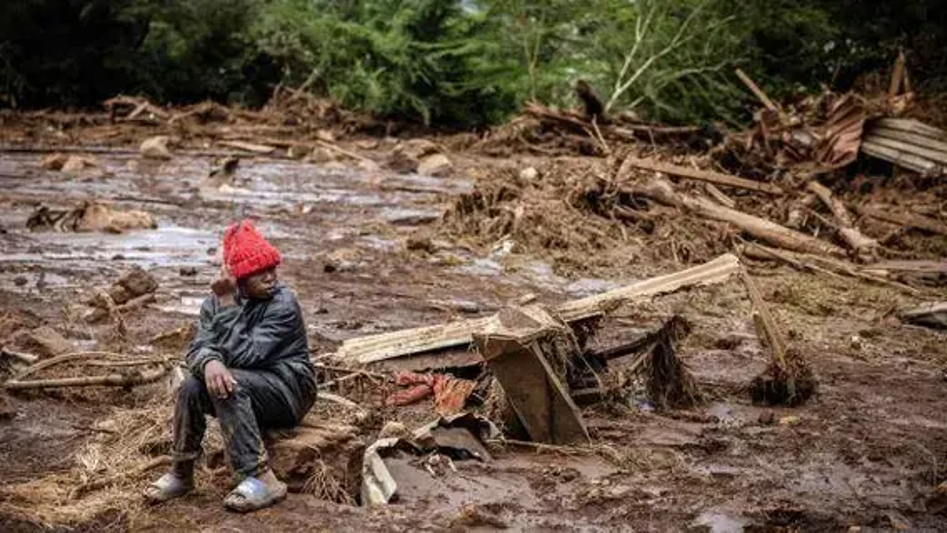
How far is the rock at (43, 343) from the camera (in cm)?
634.8
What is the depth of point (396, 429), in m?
5.254
